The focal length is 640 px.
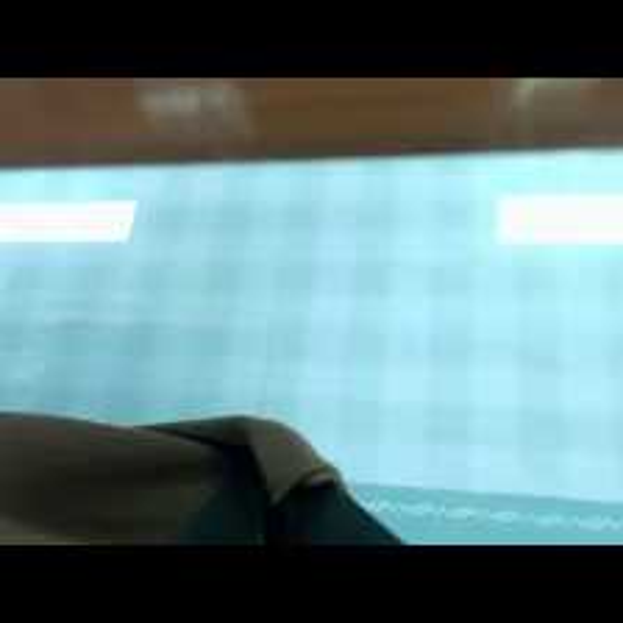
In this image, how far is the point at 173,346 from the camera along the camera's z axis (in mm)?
662

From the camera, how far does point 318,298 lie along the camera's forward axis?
65.3 cm

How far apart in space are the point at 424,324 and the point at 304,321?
0.387ft

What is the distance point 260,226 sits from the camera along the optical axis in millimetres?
700

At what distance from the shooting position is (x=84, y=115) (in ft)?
2.389

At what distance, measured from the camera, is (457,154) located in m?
0.679

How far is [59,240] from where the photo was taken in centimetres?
73.7

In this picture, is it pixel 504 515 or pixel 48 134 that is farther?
pixel 48 134

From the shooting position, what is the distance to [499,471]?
549mm

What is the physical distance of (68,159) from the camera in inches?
29.53

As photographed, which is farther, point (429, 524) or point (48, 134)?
point (48, 134)

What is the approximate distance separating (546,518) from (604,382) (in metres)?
0.135

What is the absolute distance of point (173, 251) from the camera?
70.4 cm

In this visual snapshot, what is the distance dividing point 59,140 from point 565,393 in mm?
610

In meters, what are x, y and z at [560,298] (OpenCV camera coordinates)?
(0.274, -0.045, 0.604)

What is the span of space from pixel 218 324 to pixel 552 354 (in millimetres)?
323

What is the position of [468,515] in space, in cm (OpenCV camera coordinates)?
(16.7, 14.3, 53.8)

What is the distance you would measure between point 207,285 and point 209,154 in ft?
0.547

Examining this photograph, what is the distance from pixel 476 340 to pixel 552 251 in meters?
0.122

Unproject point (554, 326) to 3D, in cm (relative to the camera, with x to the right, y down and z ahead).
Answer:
(26.5, -1.8, 59.4)
